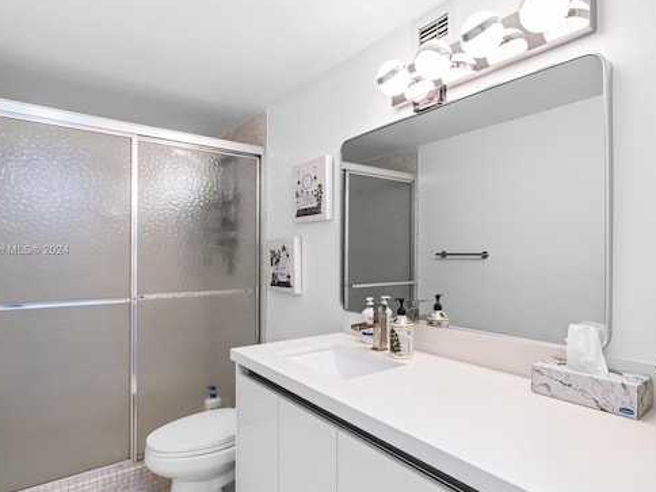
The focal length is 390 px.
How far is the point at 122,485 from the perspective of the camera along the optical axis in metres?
2.00

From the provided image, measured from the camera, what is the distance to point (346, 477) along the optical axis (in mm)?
941

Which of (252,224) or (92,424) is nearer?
(92,424)

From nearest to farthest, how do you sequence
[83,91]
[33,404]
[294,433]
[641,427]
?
[641,427] → [294,433] → [33,404] → [83,91]

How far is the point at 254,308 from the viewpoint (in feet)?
8.52

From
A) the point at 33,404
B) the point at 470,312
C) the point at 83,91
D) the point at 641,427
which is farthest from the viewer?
the point at 83,91

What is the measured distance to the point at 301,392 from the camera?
1.11m

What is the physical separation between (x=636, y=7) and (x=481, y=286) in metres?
0.86

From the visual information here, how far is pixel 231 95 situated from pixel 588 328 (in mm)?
2180

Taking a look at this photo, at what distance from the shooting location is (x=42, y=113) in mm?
1946

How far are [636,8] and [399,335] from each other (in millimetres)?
1152

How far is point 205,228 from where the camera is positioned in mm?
2432

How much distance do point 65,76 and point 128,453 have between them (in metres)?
2.08

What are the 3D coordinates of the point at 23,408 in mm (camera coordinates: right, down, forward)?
(-1483, 794, 1884)

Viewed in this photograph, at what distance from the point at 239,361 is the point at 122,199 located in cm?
127

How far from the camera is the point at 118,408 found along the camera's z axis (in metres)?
2.12

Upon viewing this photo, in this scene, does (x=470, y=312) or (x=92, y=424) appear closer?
(x=470, y=312)

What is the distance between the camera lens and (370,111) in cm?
177

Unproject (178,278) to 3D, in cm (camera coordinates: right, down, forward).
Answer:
(-89, 20, 232)

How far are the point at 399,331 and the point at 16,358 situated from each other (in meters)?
1.84

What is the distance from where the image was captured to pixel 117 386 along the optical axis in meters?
2.11

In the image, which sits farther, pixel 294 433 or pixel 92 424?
pixel 92 424

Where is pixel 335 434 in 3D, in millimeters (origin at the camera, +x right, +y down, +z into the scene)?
(19, 484, 988)
